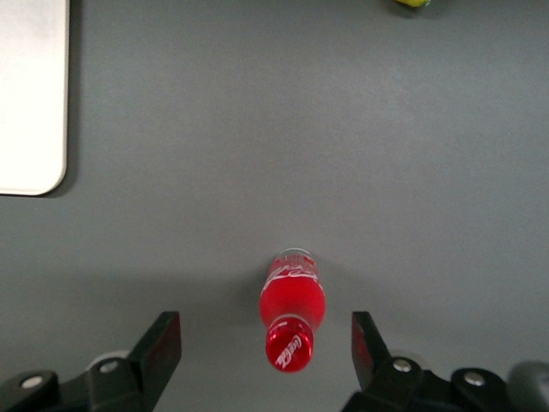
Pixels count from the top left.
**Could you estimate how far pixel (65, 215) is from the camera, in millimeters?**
398mm

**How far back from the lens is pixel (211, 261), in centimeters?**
39.0cm

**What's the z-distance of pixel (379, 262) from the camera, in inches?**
14.9in

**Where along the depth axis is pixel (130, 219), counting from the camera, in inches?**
15.5in

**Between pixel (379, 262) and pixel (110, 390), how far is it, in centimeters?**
32.6cm

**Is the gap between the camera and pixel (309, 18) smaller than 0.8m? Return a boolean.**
true

